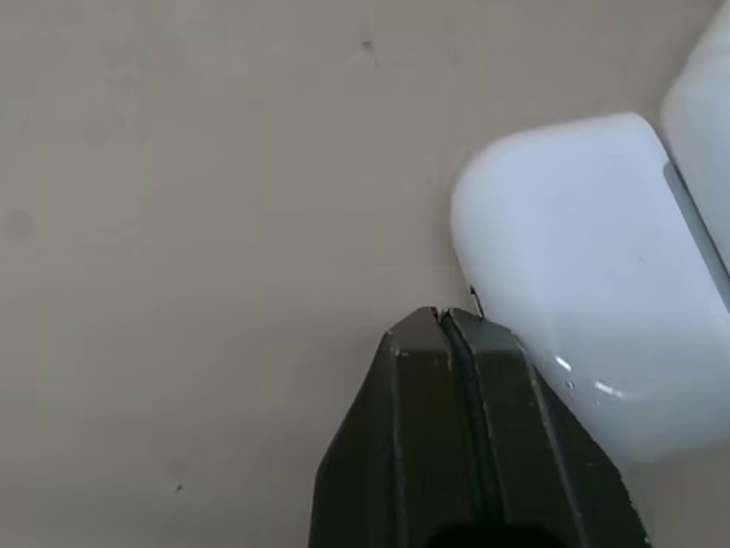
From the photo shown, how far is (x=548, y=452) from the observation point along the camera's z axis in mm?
64

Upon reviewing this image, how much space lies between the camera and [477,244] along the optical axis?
0.311 feet

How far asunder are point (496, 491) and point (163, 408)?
50 mm

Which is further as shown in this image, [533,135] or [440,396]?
[533,135]

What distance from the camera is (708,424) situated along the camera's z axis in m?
0.08

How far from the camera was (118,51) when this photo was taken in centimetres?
11.7

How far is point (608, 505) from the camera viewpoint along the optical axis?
6.2 cm

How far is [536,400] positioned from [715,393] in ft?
0.08

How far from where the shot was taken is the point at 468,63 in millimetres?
116

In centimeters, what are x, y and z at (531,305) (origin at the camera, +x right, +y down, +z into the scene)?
(2.1, 0.4, 8.6)

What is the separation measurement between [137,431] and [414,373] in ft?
0.13

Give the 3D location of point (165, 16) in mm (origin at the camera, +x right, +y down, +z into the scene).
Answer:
(-34, -44, 120)

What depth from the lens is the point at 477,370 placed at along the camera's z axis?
0.07m

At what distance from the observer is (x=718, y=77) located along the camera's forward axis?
84 millimetres

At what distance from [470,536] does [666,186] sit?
0.06 m

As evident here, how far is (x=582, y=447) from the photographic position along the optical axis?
67 millimetres

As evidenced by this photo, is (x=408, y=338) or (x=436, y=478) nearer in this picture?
(x=436, y=478)

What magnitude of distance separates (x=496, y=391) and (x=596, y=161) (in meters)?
0.04

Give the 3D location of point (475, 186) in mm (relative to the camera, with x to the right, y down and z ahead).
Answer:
(16, -12, 97)
